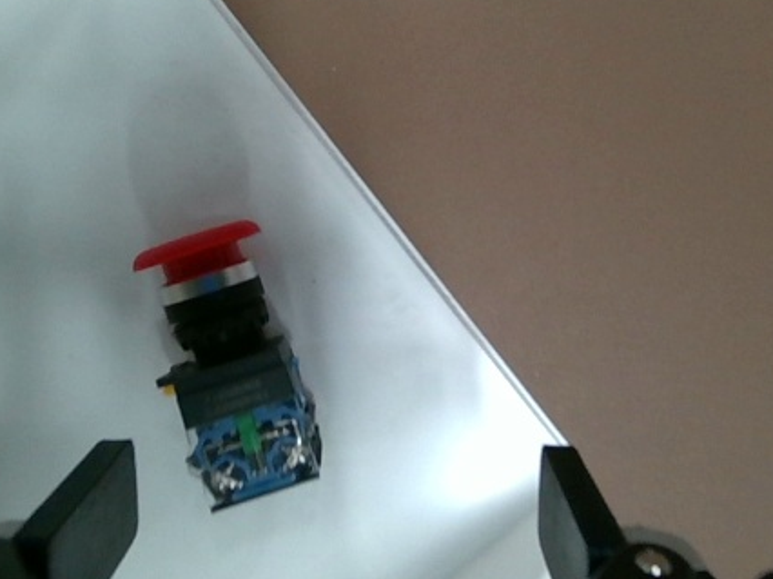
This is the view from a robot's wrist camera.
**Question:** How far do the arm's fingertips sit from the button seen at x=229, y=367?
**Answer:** Estimated at 2 inches.

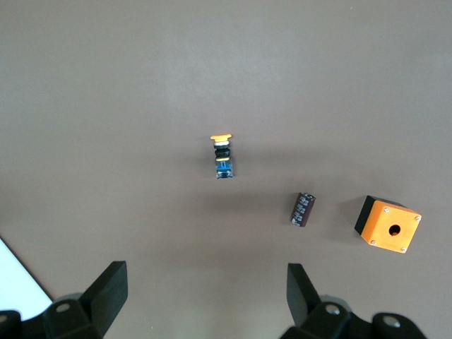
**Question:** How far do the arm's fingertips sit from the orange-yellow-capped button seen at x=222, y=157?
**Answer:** Estimated at 13 inches.

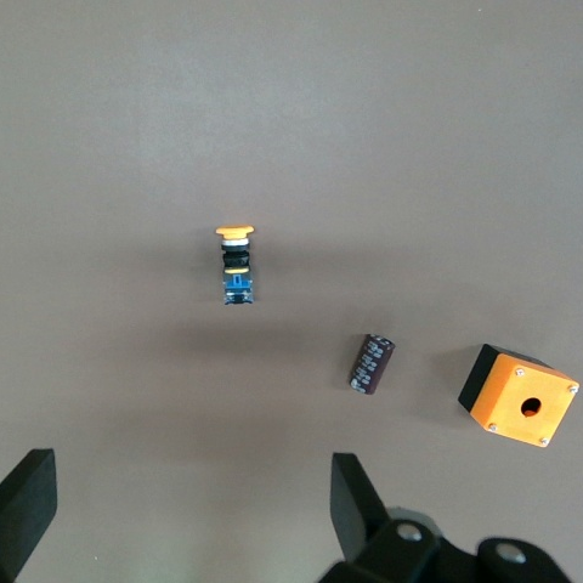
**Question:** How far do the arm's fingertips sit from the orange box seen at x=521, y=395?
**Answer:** Estimated at 17 inches.

